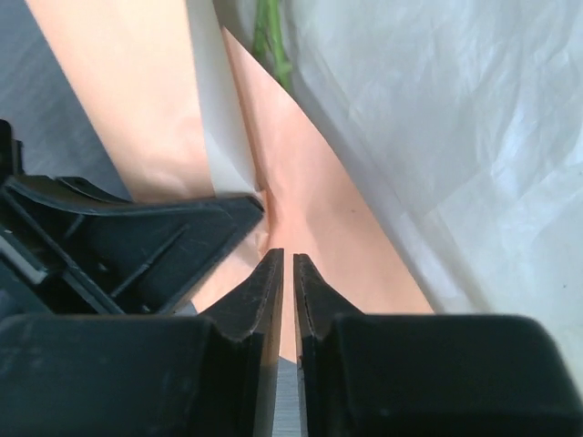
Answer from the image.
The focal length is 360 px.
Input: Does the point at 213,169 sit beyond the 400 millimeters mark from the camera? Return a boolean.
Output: false
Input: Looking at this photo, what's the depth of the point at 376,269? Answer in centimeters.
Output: 18.5 centimeters
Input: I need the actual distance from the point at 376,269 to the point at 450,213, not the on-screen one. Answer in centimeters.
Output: 4.7 centimeters
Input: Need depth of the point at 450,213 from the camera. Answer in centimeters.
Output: 16.2 centimeters
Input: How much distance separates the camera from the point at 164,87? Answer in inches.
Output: 7.4 inches
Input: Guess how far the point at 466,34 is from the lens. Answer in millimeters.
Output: 138 millimeters
